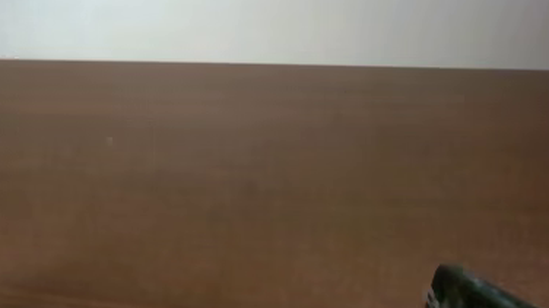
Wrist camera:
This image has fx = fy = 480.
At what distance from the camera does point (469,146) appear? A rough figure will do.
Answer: approximately 48 centimetres
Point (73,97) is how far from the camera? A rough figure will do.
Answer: approximately 53 centimetres
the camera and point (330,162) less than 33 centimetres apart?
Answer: no
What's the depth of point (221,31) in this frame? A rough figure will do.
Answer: approximately 60 centimetres
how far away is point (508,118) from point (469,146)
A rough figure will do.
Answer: approximately 8 centimetres
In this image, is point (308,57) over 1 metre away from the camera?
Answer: no
